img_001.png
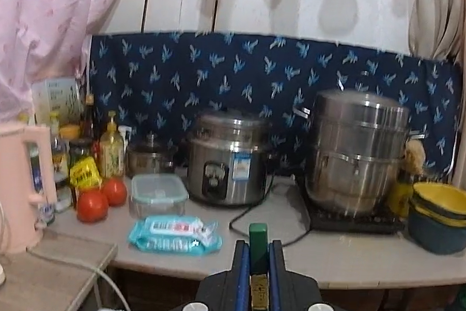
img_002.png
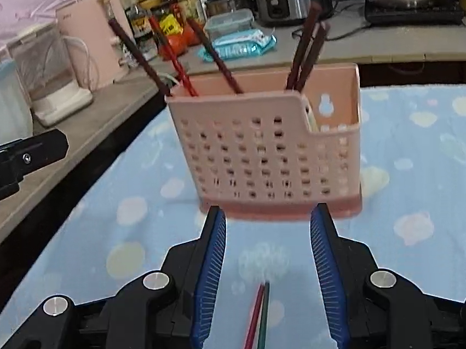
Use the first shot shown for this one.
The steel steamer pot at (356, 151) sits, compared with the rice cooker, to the right in the photo.
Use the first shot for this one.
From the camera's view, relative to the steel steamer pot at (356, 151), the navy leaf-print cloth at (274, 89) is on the left.
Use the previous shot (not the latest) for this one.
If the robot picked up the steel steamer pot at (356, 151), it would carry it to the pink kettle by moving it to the left in the frame.
